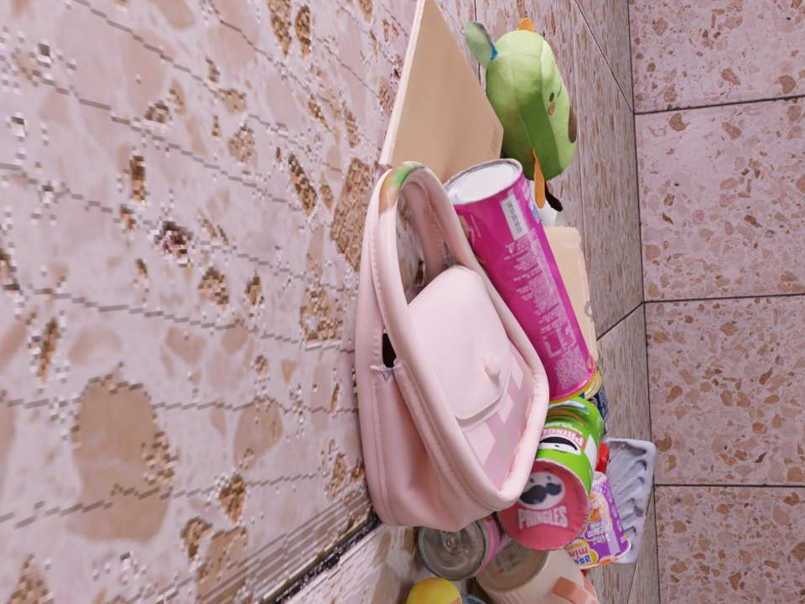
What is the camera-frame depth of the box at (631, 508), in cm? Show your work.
Edges: (631, 439), (627, 563)
Real size across the view ~ 17.8 cm
Size in the image = sqrt((631 - 627)**2 + (563 - 439)**2) = 124 px
Focal length ~ 770 px
Depth = focal length * real size / size in the image = 770 * 17.8 / 124 = 110.5 cm
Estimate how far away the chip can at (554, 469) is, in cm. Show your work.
Edges: (594, 405), (525, 547)
Real size across the view ~ 14.0 cm
Size in the image = sqrt((594 - 525)**2 + (547 - 405)**2) = 158 px
Depth = focal length * real size / size in the image = 770 * 14.0 / 158 = 68.2 cm
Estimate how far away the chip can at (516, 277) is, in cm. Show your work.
Edges: (479, 164), (586, 397)
Real size across the view ~ 21.8 cm
Size in the image = sqrt((586 - 479)**2 + (397 - 164)**2) = 256 px
Depth = focal length * real size / size in the image = 770 * 21.8 / 256 = 65.6 cm
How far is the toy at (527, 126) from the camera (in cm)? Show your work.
Edges: (505, 33), (561, 210)
Real size across the view ~ 20.1 cm
Size in the image = sqrt((561 - 505)**2 + (210 - 33)**2) = 186 px
Depth = focal length * real size / size in the image = 770 * 20.1 / 186 = 83.2 cm
